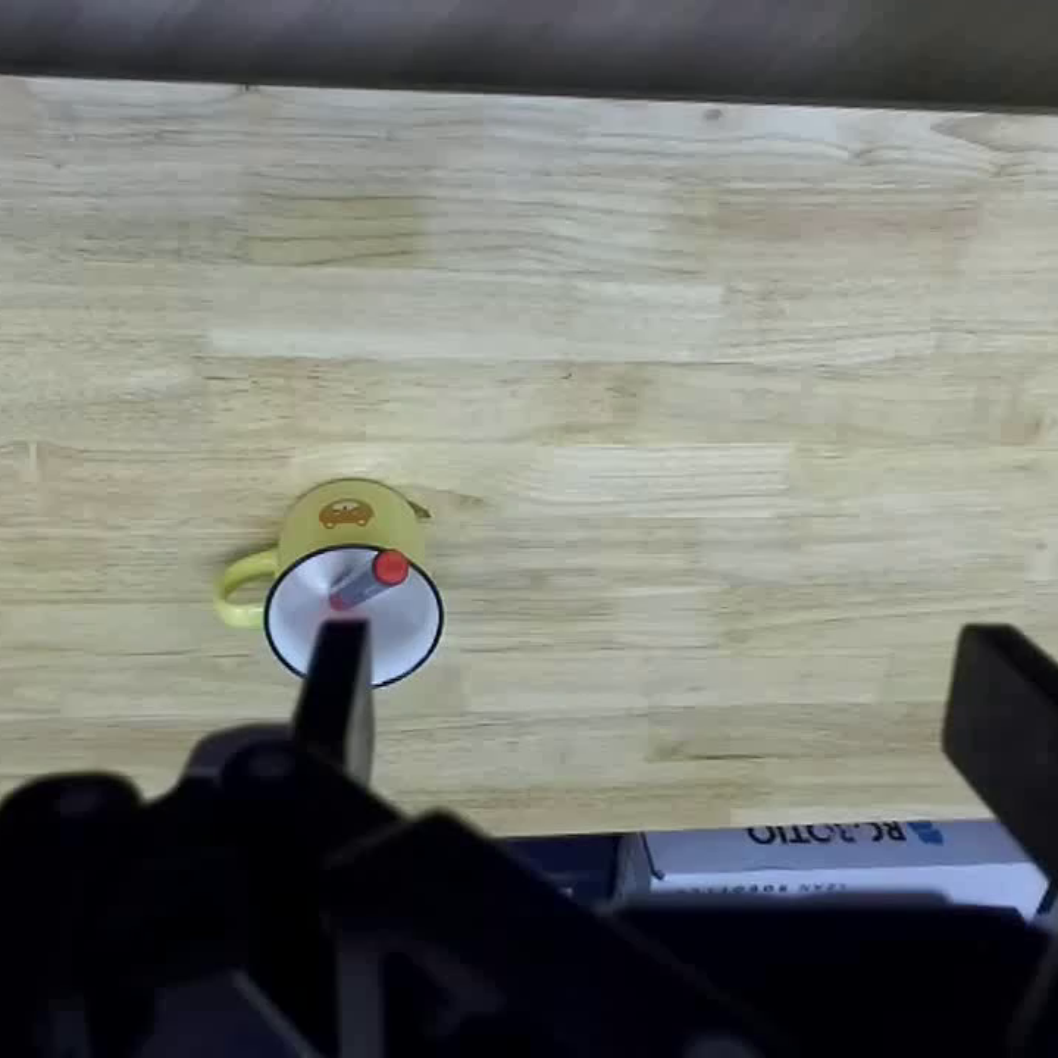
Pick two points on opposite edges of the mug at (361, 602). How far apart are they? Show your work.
Actual span ≈ 11.5 cm
Edges: (282, 523), (422, 663)
Span in pixels = √((422 − 282)² + (663 − 523)²) = 198 px
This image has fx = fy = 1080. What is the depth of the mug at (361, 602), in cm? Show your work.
Depth = focal length × actual span / span in pixels = 1080 × 11.5 / 198 = 62.7 cm
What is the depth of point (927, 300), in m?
0.607
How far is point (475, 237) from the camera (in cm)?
57.0
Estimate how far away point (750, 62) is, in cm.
95.7
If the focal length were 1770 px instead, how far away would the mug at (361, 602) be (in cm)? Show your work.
Depth = focal length × actual span / span in pixels = 1770 × 11.5 / 198 = 102.8 cm
